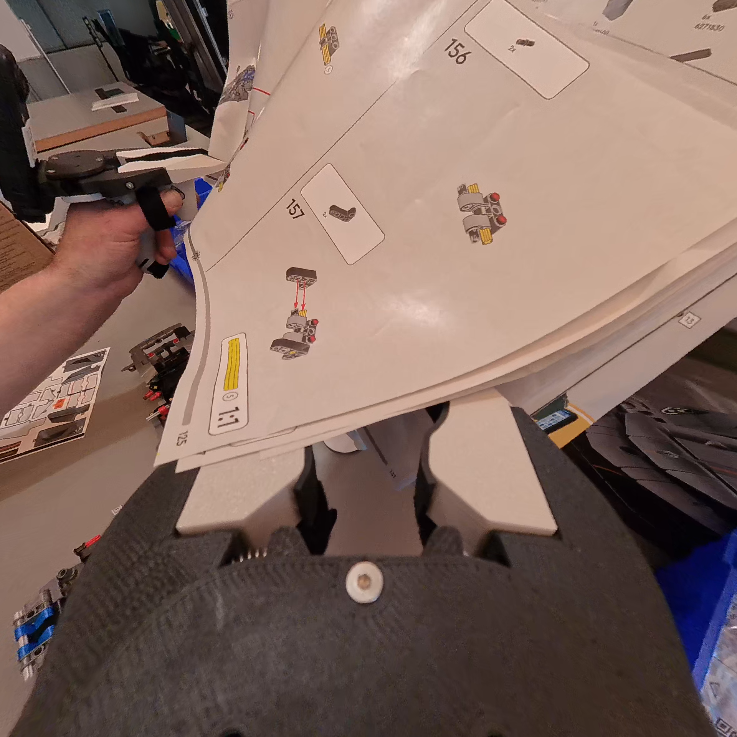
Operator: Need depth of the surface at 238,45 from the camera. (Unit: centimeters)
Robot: roughly 27.0 cm
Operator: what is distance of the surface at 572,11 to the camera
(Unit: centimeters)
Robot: roughly 12.0 cm
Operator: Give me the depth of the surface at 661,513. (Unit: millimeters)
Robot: roughly 226 mm
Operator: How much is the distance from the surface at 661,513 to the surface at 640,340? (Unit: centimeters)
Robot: roughly 19.9 cm
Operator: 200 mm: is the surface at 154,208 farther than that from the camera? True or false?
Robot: true
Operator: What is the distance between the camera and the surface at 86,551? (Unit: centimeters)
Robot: roughly 27.5 cm
